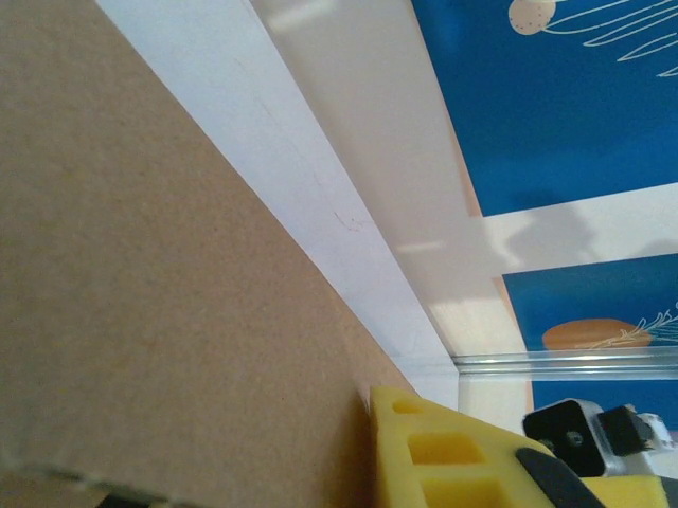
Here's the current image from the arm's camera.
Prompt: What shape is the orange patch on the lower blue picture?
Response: It is a flattened oval.

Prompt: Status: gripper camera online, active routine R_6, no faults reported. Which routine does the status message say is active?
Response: The active routine is R_6.

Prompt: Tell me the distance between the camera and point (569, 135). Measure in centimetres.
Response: ~41.9 cm.

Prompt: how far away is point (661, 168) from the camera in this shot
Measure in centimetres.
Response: ~42.8 cm.

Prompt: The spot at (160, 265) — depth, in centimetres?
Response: ~4.9 cm.

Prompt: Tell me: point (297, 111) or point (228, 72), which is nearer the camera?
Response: Point (228, 72).

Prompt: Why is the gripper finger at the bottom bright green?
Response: It's actually yellow.

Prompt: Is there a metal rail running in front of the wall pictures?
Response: Yes, there is.

